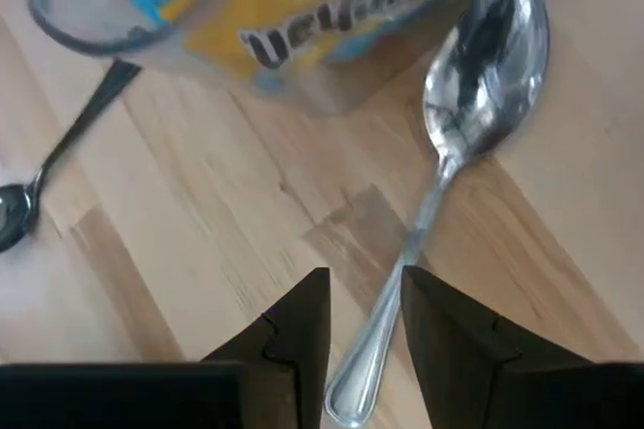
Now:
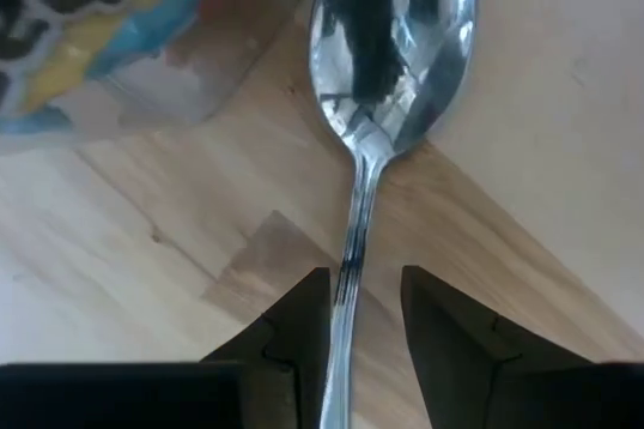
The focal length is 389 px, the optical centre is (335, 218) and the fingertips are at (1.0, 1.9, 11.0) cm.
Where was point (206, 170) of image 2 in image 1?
[331, 147]
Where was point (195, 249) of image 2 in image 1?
[308, 201]
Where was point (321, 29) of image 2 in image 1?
[439, 65]
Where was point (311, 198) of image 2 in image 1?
[400, 180]
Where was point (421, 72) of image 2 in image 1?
[500, 102]
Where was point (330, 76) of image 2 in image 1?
[438, 93]
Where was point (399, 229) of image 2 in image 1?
[458, 215]
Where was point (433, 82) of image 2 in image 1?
[507, 111]
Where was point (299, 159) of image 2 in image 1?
[398, 151]
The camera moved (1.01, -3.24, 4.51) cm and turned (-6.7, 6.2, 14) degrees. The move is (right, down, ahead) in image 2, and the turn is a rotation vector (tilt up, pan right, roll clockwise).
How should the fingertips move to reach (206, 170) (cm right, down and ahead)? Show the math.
Same point in image 1: (331, 147)
Lens distortion: small
Corrected for the turn = (331, 147) rotated by (6.7, -6.2, -14) degrees = (265, 107)
Shift in y = 107 − 170 = -63 px
Pixels from centre = 107 − 218 = -111 px
Depth = (focal length × move down − pixels from centre × move ahead) / shift = (389 × (-3.24) − (-111) × 4.51) / (-63) = (-1260.36 − (-500.61)) / (-63) = -759.75 / (-63) = 12.1 cm
Right of the camera = (x − centre x) × depth / focal length = (206 − 335) × 12.1 / 389 = -4.0 cm
Down from the camera = (y − centre y) × depth / focal length = (170 − 218) × 12.1 / 389 = -1.5 cm
From the fingertips = (right, down, depth) − fingertips = (-4.0, -1.5, 12.1) − (1.0, 1.9, 11.0) = (-5.0, -3.4, 1.1) cm
Between the fingers? no
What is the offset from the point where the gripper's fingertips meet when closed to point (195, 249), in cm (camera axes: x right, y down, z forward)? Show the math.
Same point in image 1: (308, 201)
Lens distortion: small
Corrected for the turn = (308, 201) rotated by (6.7, -6.2, -14) degrees = (256, 167)
Shift in y = 167 − 249 = -82 px
Pixels from centre = 167 − 218 = -51 px
Depth = (focal length × move down − pixels from centre × move ahead) / shift = (389 × (-3.24) − (-51) × 4.51) / (-82) = (-1260.36 − (-230.01)) / (-82) = -1030.35 / (-82) = 12.6 cm
Right of the camera = (x − centre x) × depth / focal length = (195 − 335) × 12.6 / 389 = -4.5 cm
Down from the camera = (y − centre y) × depth / focal length = (249 − 218) × 12.6 / 389 = 1.0 cm
From the fingertips = (right, down, depth) − fingertips = (-4.5, 1.0, 12.6) − (1.0, 1.9, 11.0) = (-5.5, -0.9, 1.6) cm
Between the fingers? no
